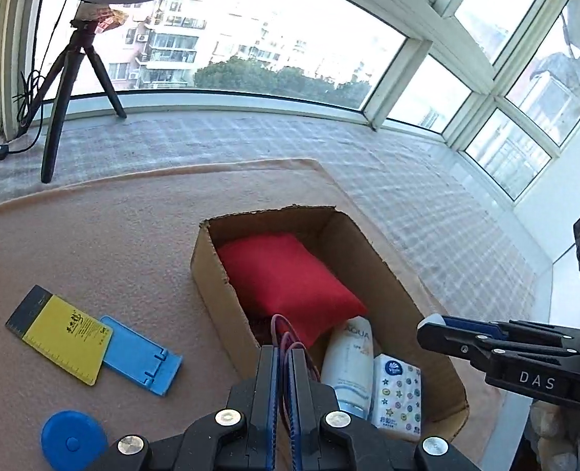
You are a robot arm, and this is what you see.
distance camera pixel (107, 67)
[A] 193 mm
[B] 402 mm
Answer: B
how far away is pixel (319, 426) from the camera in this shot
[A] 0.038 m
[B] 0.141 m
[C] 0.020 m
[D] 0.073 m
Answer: D
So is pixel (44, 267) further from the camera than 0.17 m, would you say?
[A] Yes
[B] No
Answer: A
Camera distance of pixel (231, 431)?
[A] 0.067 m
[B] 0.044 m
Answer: A
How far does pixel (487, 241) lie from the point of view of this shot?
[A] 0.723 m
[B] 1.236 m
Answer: A
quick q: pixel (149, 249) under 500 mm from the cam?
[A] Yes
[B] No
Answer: A
